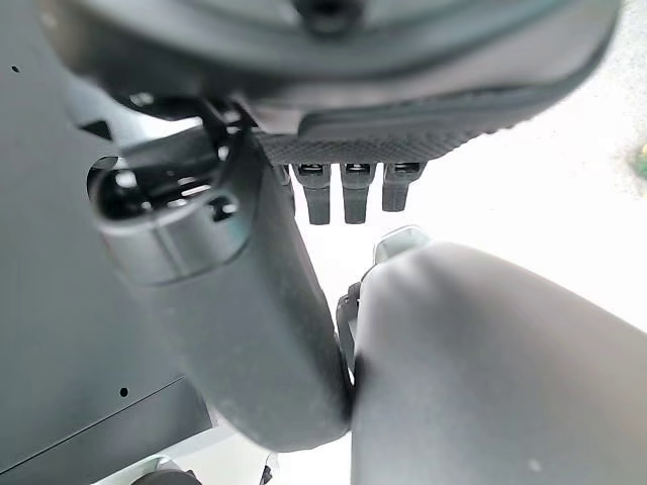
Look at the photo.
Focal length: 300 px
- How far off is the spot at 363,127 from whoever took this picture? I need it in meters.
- 0.061 meters
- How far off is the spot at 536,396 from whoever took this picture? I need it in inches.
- 2.6 inches
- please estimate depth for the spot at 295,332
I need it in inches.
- 2.7 inches
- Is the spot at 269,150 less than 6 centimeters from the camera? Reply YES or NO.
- NO
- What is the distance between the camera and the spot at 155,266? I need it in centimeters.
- 5.0 centimeters
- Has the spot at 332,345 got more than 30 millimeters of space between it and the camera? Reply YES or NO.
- YES
